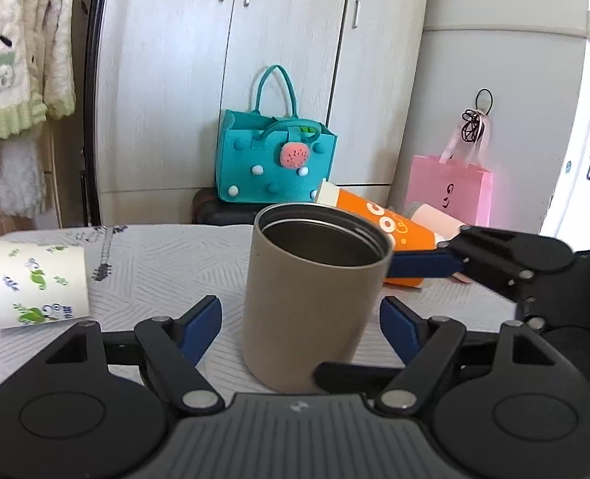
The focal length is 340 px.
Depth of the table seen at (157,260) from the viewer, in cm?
29.7 centimetres or so.
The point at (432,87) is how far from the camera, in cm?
106.3 centimetres or so.
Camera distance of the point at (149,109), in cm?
About 78.9 centimetres.
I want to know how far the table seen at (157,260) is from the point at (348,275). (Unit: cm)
That's roughly 21.1 centimetres.
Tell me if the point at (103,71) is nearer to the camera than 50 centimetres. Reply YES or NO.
NO
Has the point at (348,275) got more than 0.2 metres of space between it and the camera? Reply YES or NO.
NO
